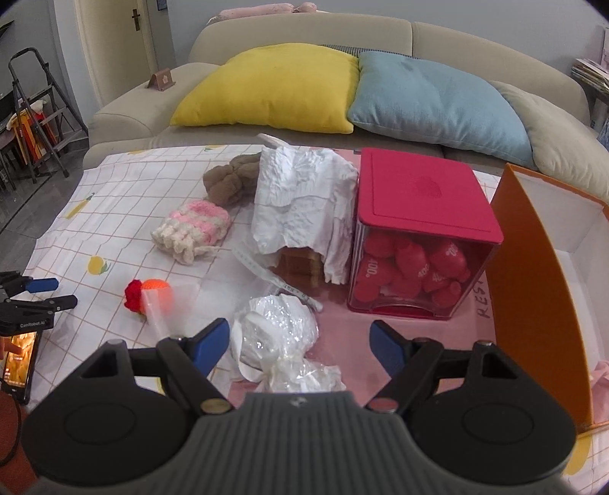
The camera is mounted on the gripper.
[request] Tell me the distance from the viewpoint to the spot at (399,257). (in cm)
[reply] about 22.0 cm
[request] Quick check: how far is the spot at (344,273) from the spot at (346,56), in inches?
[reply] about 27.7 in
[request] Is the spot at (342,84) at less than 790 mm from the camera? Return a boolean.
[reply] true
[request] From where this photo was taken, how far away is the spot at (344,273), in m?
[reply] about 0.264 m
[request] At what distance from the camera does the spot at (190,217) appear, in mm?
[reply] about 339 mm
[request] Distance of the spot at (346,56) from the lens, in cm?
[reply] about 65.2 cm
